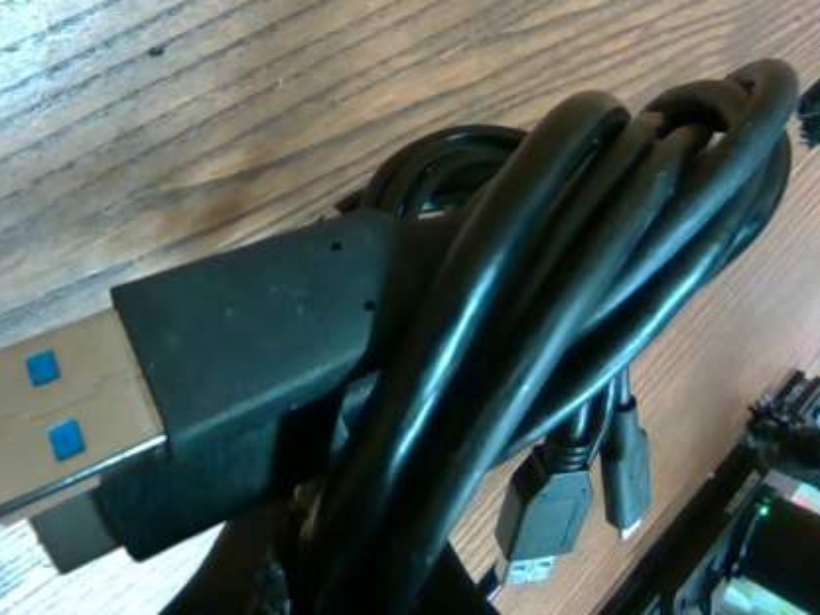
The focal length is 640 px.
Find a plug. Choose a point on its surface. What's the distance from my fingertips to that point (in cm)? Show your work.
Where the fingertips would meet: at (340, 488), depth ~ 9.5 cm
Plug: at (54, 397), depth ~ 7.1 cm
Forward = object depth - fingertip depth = 7.1 - 9.5 = -2.4 cm
Right of the fingertips ~ -3.2 cm
Down from the fingertips ~ -1.9 cm
Straight-line distance = sqrt(forward**2 + right**2 + down**2) = sqrt((-2.4)**2 + (-3.2)**2 + (-1.9)**2) = 4.4 cm
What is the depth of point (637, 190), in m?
0.080
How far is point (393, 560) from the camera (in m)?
0.067
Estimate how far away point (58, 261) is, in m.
0.155
